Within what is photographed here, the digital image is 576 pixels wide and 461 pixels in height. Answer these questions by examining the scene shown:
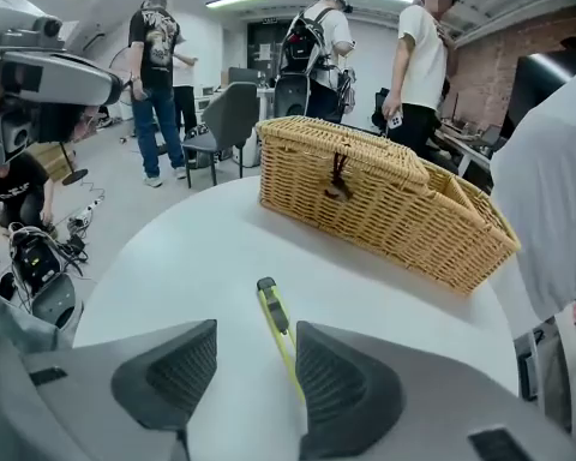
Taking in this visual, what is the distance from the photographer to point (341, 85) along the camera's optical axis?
232.1 cm

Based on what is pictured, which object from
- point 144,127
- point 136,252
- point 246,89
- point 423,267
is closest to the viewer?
point 136,252

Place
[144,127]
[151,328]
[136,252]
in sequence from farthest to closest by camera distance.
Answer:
[144,127]
[136,252]
[151,328]

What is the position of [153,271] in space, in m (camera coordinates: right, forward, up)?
(-0.130, 0.144, -0.040)

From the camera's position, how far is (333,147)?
6.18 inches

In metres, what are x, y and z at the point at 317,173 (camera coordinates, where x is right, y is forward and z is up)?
(0.030, 0.182, 0.058)

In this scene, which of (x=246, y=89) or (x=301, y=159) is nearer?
(x=301, y=159)

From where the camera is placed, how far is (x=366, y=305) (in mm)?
158

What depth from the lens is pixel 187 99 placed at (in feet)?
6.041

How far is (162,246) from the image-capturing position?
0.168 m

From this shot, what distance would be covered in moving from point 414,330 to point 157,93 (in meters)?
2.003

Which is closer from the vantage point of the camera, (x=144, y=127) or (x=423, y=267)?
(x=423, y=267)

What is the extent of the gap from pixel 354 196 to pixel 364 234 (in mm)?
49

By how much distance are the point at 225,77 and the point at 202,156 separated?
116.3cm

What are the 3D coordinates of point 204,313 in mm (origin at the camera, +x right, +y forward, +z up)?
(-66, 129, -68)

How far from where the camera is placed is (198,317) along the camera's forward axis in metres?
0.125

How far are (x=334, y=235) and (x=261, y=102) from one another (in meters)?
2.014

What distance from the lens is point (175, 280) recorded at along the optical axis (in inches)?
5.67

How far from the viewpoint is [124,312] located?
10.9 centimetres

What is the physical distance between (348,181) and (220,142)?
112.8 cm

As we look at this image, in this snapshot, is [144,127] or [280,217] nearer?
[280,217]

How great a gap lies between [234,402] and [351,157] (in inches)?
8.26

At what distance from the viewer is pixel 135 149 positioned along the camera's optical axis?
208.2 cm
